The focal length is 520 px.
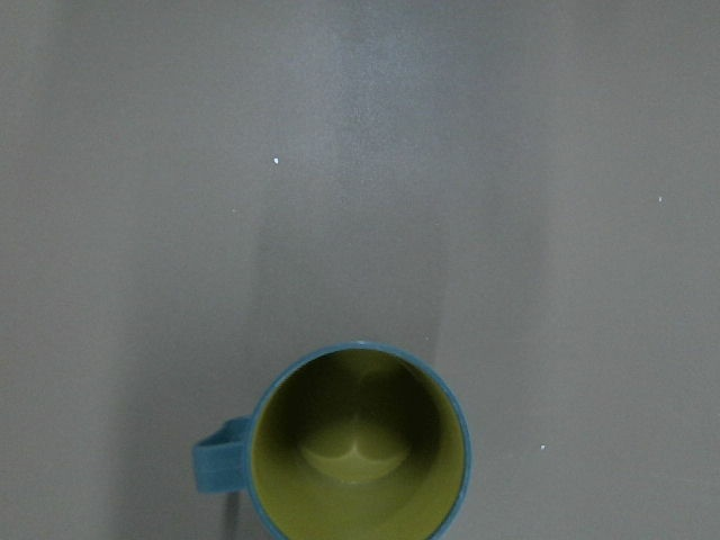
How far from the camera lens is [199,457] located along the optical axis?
0.690ft

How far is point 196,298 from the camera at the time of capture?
0.294 metres

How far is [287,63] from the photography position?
31.2cm

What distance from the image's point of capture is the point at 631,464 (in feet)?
0.957

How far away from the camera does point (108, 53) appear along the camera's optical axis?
12.16 inches

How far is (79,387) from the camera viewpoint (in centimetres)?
28.6

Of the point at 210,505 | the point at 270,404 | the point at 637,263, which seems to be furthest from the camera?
the point at 637,263

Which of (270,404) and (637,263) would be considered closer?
(270,404)

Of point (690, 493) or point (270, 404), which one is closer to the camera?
point (270, 404)

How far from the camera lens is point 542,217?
30.7 cm

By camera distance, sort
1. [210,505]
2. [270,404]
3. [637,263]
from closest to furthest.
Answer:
1. [270,404]
2. [210,505]
3. [637,263]

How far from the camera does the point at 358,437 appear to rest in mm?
286

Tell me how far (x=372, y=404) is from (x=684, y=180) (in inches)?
9.02

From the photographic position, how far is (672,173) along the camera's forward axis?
0.313 m

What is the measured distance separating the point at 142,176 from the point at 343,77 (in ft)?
0.433

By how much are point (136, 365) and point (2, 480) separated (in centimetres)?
9.3

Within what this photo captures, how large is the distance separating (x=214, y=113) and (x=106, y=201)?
8.1 cm

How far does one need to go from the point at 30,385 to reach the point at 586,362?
0.311 m

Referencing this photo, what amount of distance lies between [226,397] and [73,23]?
0.789ft

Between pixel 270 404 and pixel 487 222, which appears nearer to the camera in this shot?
pixel 270 404

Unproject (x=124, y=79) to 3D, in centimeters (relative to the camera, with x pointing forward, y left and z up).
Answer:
(30.7, 14.0, 11.2)

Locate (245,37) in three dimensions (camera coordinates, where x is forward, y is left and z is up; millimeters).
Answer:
(313, 70, 139)

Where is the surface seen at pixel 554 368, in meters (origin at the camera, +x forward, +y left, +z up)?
(0.297, -0.110, -0.057)
